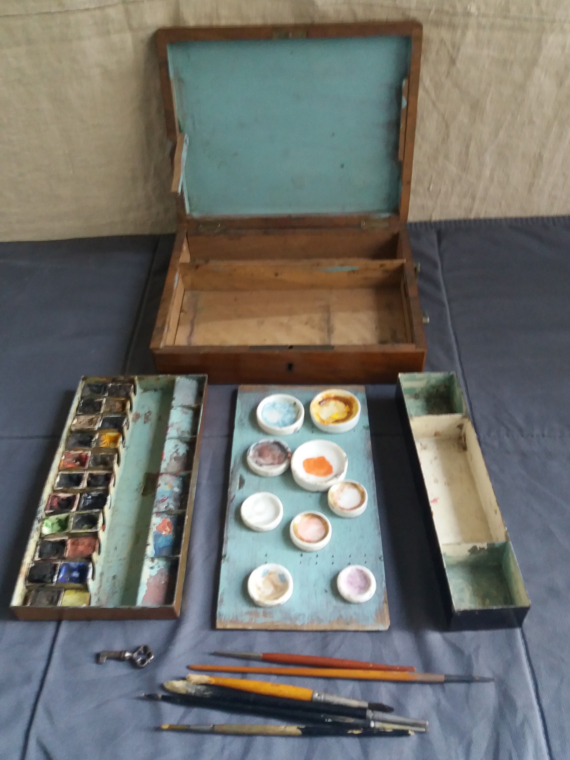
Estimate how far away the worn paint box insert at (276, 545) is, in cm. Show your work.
Opposite edges: (303, 384), (302, 630)
Physical size parallel to the image plane ~ 19.6 cm
Size in the image = sqrt((303 - 302)**2 + (630 - 384)**2) = 246 px
Focal length ~ 610 px
Distance = focal length * physical size / size in the image = 610 * 19.6 / 246 = 48.6 cm
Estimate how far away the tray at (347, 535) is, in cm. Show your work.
Opposite edges: (302, 386), (302, 630)
Physical size parallel to the image plane ~ 19.5 cm
Size in the image = 630 - 386 = 244 px
Distance = focal length * physical size / size in the image = 610 * 19.5 / 244 = 48.8 cm
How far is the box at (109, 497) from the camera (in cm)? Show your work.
Opposite edges: (125, 375), (94, 618)
Physical size parallel to the image plane ~ 19.8 cm
Size in the image = sqrt((125 - 94)**2 + (618 - 375)**2) = 245 px
Distance = focal length * physical size / size in the image = 610 * 19.8 / 245 = 49.3 cm
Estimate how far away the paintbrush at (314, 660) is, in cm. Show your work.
Opposite edges: (214, 653), (415, 668)
Physical size parallel to the image plane ~ 13.1 cm
Size in the image = sqrt((415 - 214)**2 + (668 - 653)**2) = 202 px
Distance = focal length * physical size / size in the image = 610 * 13.1 / 202 = 39.6 cm
